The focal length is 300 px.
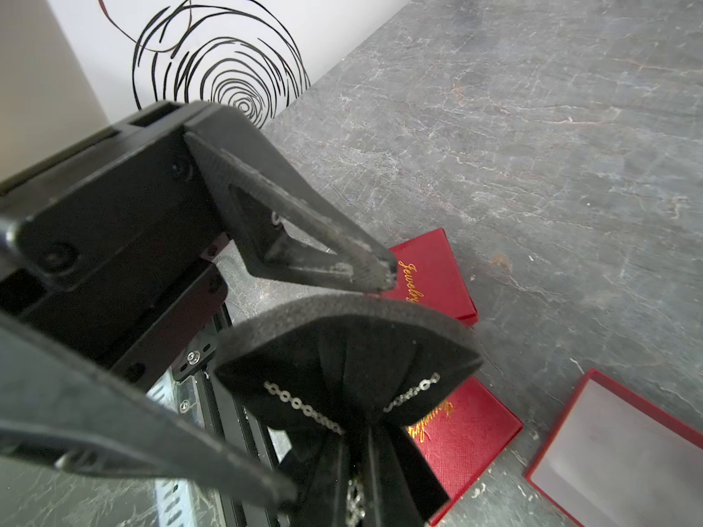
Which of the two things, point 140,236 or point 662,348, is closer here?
point 140,236

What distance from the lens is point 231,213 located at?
0.110m

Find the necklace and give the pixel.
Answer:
[301, 406]

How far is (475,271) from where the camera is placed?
0.924 ft

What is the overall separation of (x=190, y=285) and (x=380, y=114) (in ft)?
1.340

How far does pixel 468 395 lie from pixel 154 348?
0.193m

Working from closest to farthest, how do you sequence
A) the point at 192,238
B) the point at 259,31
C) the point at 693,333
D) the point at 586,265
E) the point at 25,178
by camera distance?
1. the point at 25,178
2. the point at 192,238
3. the point at 693,333
4. the point at 586,265
5. the point at 259,31

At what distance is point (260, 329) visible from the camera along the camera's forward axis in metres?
0.076

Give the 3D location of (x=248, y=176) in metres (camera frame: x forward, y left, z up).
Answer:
(0.090, 0.031, 0.025)

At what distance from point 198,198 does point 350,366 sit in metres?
0.079

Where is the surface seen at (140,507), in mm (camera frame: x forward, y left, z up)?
(300, 214, -230)

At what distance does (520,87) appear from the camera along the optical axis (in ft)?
1.191

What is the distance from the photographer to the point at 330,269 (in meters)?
0.105

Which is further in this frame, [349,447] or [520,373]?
[520,373]

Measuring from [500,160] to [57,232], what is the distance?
1.187 feet

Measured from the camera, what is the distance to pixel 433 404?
0.087m

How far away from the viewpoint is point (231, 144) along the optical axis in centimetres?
9.2

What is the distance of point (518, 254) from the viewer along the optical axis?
27.3 cm
